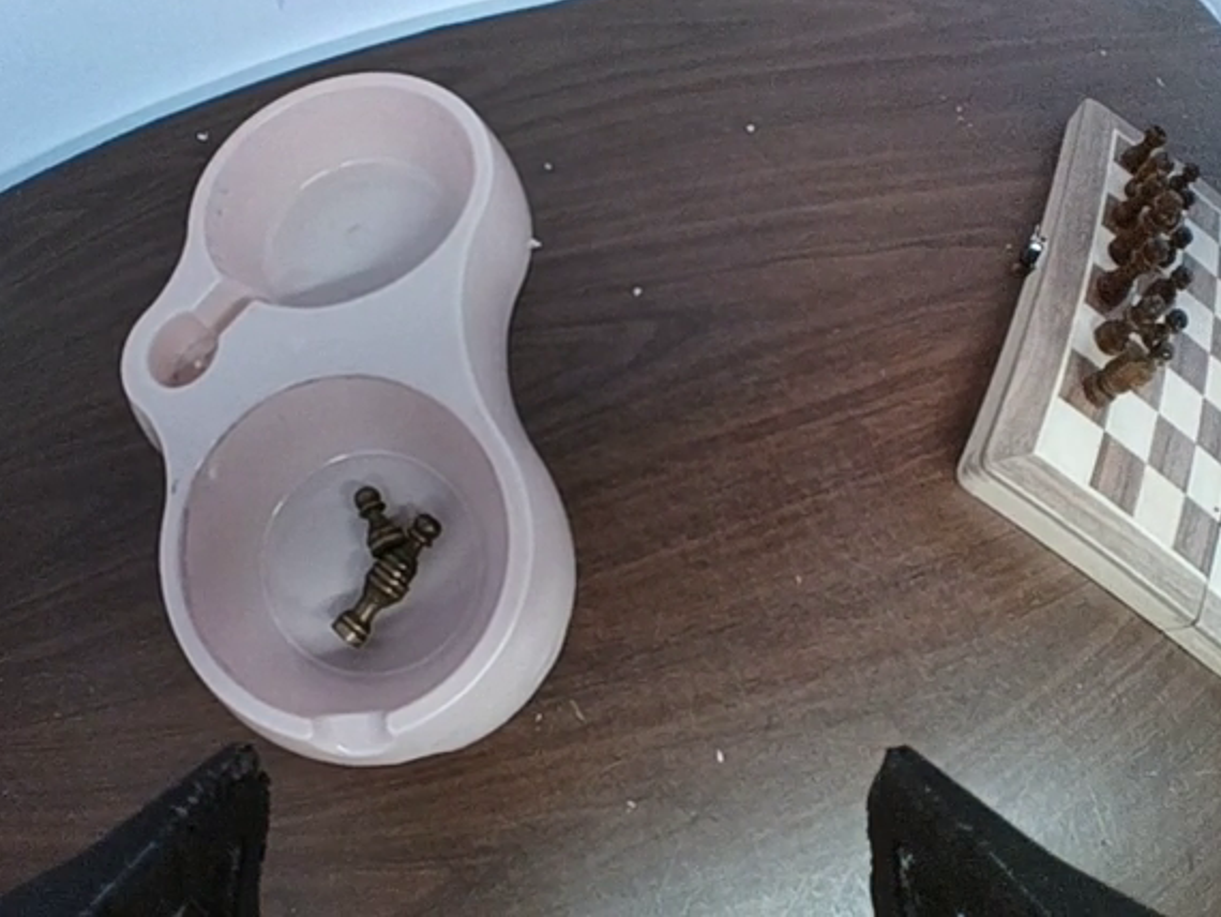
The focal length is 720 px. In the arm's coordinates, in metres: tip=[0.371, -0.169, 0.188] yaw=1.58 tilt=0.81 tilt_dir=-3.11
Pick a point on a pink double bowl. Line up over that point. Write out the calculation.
Pink double bowl: pixel (318, 354)
Going straight down, the gripper lands at: (578, 738)
Error right in the picture ≈ -0.096 m
Error up in the picture ≈ 0.133 m
Picture right, in the arm's axes = (cos(yaw), sin(yaw)) = (cos(1.58), sin(1.58)) = (-0.009, 1.000)
Picture up, in the arm's axes = (-sin(yaw), cos(yaw)) = (-1.000, -0.009)
Move = error right × picture right + error up × picture up = -0.096 × (-0.009, 1.000) + 0.133 × (-1.000, -0.009) = (-0.132, -0.097) m
New position = tip + move = (0.371, -0.169) + (-0.132, -0.097) = (0.239, -0.266) m
Distance to move = √((-0.132)² + (-0.097)²) = 0.164 m
Lined up already (within 0.02 m)? 0.164 ≥ 0.02, so no
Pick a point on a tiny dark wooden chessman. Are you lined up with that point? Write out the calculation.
Tiny dark wooden chessman: pixel (395, 547)
Going straight down, the gripper lands at: (578, 738)
Error right in the picture ≈ -0.070 m
Error up in the picture ≈ 0.071 m
Picture right, in the arm's axes = (cos(yaw), sin(yaw)) = (cos(1.58), sin(1.58)) = (-0.009, 1.000)
Picture up, in the arm's axes = (-sin(yaw), cos(yaw)) = (-1.000, -0.009)
Move = error right × picture right + error up × picture up = -0.070 × (-0.009, 1.000) + 0.071 × (-1.000, -0.009) = (-0.070, -0.071) m
New position = tip + move = (0.371, -0.169) + (-0.070, -0.071) = (0.301, -0.240) m
Distance to move = √((-0.070)² + (-0.071)²) = 0.100 m
Lined up (within 0.02 m)? 0.100 ≥ 0.02, so no
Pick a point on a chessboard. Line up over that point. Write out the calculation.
Chessboard: pixel (1097, 446)
Going straight down, the gripper lands at: (578, 738)
Error right in the picture ≈ 0.236 m
Error up in the picture ≈ 0.107 m
Picture right, in the arm's axes = (cos(yaw), sin(yaw)) = (cos(1.58), sin(1.58)) = (-0.009, 1.000)
Picture up, in the arm's axes = (-sin(yaw), cos(yaw)) = (-1.000, -0.009)
Move = error right × picture right + error up × picture up = 0.236 × (-0.009, 1.000) + 0.107 × (-1.000, -0.009) = (-0.109, 0.235) m
New position = tip + move = (0.371, -0.169) + (-0.109, 0.235) = (0.262, 0.066) m
Distance to move = √((-0.109)² + 0.235²) = 0.259 m
Lined up already (within 0.02 m)? 0.259 ≥ 0.02, so no
